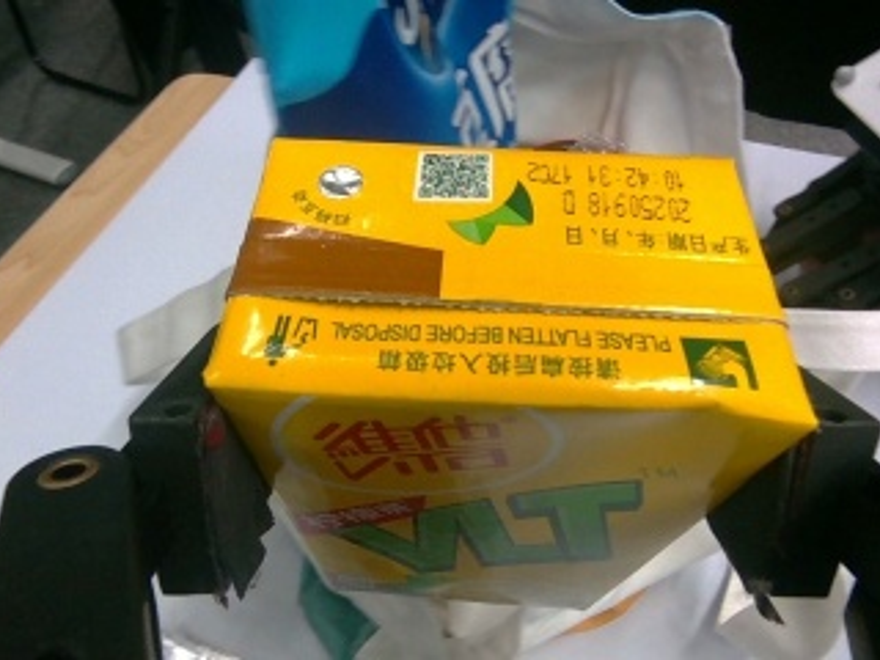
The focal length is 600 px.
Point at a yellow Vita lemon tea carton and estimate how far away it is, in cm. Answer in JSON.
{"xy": [501, 378], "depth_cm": 6.6}
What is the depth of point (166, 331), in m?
0.21
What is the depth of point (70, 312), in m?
0.37
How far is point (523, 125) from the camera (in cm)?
32.2
